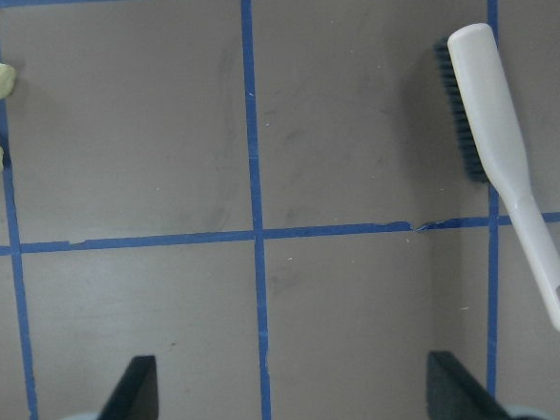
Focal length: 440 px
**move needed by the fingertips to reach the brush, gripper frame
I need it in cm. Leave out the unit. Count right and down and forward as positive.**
[19.3, -8.9, 23.6]

